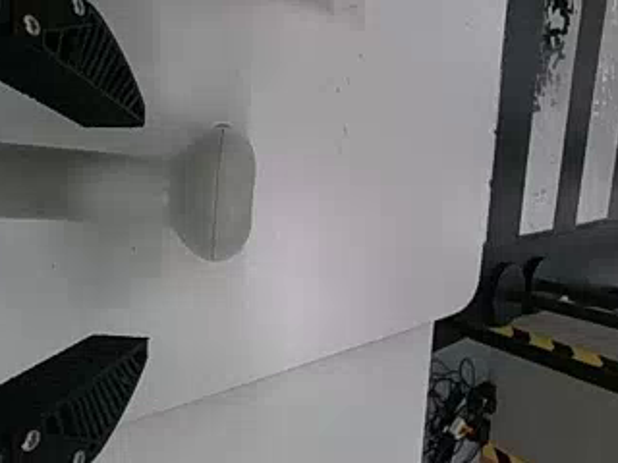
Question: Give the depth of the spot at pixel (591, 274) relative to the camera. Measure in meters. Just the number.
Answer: 2.94

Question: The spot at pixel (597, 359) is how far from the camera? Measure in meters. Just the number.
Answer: 1.82

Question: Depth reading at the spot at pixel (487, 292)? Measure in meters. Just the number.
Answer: 2.05

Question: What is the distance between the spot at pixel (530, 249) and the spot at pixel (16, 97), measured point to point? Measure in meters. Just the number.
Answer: 2.47

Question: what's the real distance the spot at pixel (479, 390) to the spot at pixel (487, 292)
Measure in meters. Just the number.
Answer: 0.49

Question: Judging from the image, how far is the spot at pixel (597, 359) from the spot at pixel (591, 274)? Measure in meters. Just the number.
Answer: 1.36

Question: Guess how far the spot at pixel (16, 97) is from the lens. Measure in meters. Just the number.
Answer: 0.19

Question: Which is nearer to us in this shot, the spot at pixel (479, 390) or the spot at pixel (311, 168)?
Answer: spot at pixel (311, 168)

